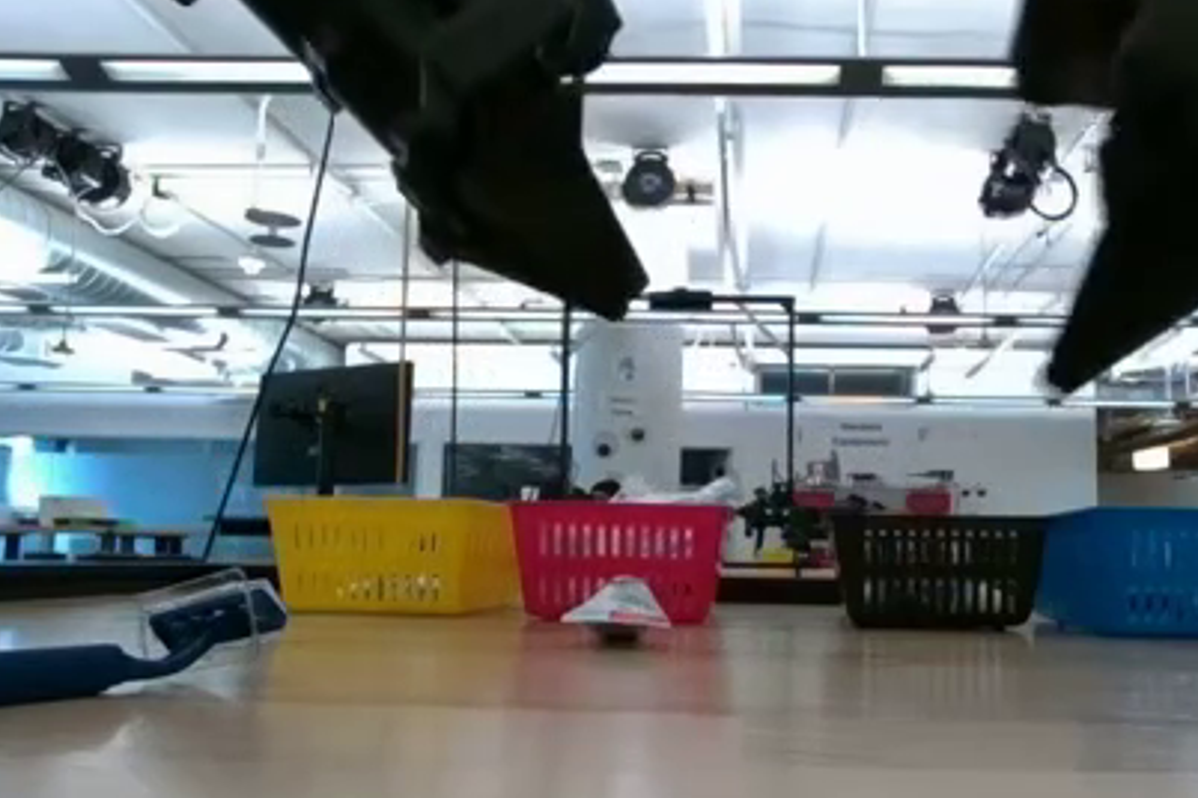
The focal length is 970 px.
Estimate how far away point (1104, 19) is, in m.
0.306
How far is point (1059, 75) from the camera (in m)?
0.342
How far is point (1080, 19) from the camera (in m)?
0.311
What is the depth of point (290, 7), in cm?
35.2
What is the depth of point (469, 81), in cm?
29.4
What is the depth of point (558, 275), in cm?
41.2
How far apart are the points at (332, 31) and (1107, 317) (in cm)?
29.0
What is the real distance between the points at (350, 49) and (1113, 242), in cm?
27.7
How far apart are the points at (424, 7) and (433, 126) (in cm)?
7.7
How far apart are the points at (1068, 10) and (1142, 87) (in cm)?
4.5
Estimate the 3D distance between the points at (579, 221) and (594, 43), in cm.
9.6
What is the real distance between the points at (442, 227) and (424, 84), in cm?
17.7
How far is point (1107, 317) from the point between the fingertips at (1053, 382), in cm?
2.9
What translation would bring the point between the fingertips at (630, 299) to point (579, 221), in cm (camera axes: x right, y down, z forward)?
-1.5, -2.3, -3.6
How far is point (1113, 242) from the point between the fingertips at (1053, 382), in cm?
5.1
